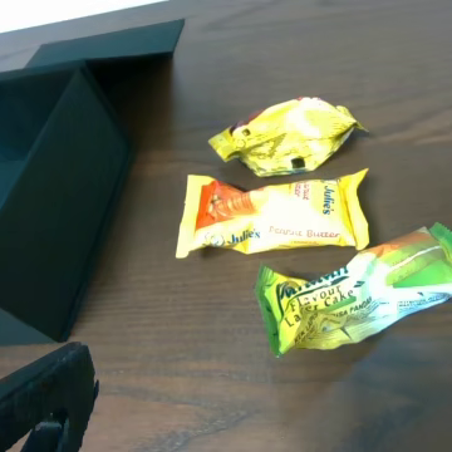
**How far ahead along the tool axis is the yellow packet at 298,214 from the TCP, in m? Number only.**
0.16

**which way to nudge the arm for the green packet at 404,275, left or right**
right

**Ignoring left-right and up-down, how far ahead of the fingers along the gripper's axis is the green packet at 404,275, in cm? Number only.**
11

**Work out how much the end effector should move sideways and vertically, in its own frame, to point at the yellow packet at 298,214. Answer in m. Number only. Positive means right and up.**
0.01, -0.03

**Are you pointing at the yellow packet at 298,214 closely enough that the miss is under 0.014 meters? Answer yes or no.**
No

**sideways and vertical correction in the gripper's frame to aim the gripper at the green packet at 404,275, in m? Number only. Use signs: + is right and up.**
0.06, -0.04

